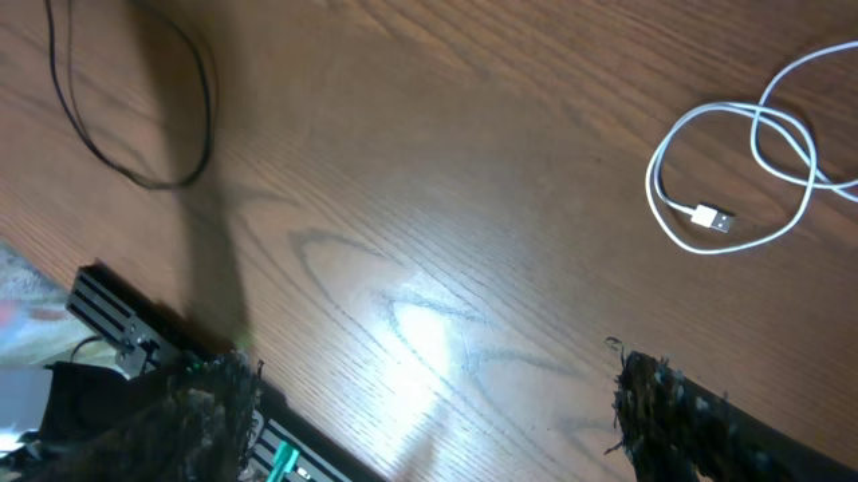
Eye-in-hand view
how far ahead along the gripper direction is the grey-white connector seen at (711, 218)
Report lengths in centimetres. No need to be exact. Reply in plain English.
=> Only counting the approach direction, the grey-white connector seen at (711, 218) is forward of the fingertip plane by 23 centimetres.
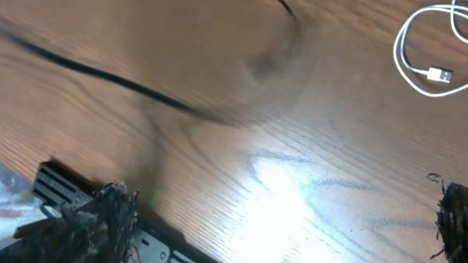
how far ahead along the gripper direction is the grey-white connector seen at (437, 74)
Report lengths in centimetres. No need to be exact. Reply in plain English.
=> Only counting the approach direction, the grey-white connector seen at (437, 74) is forward of the fingertip plane by 30 centimetres.
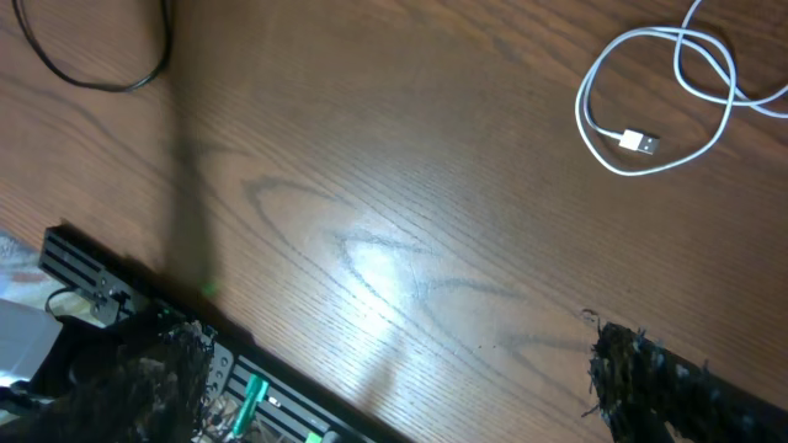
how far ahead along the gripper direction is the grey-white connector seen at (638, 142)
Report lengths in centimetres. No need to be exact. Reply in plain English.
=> Only counting the approach direction, the grey-white connector seen at (638, 142) is forward of the fingertip plane by 24 centimetres.
